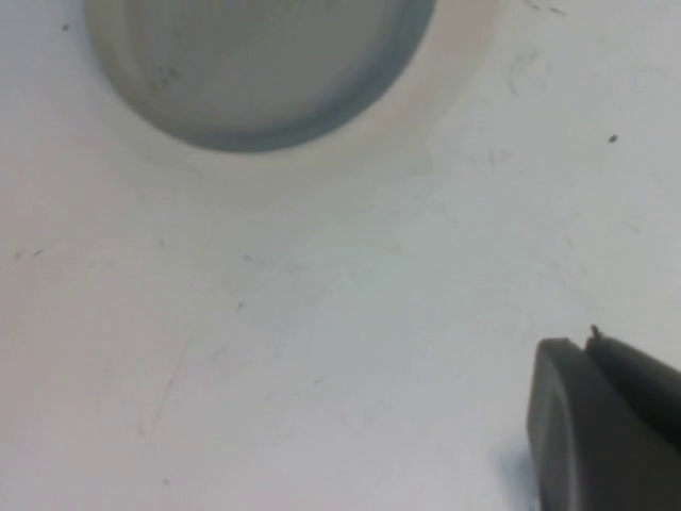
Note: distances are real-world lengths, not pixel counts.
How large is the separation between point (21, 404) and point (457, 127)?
0.900 ft

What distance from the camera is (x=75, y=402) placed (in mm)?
343

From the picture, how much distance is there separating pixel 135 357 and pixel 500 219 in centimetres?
20.4

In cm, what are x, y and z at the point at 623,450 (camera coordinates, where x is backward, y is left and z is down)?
(-7.5, -3.4, 2.2)

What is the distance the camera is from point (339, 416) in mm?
325

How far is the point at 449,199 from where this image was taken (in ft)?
1.102

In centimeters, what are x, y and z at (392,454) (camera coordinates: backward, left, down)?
(-31.9, -3.0, 9.5)

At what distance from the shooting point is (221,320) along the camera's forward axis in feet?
1.115

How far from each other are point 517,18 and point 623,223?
122mm

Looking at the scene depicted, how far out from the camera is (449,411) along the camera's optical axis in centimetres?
31.9

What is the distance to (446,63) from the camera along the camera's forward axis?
347 millimetres

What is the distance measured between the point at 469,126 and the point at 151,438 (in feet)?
0.763

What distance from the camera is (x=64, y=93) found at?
374mm

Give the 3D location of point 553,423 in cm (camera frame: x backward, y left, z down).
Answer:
(-10.7, -3.6, 2.6)

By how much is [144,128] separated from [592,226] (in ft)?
0.807

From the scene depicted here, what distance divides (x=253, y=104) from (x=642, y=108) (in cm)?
20.4

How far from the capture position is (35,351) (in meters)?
0.350

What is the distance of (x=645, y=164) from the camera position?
32.7 cm
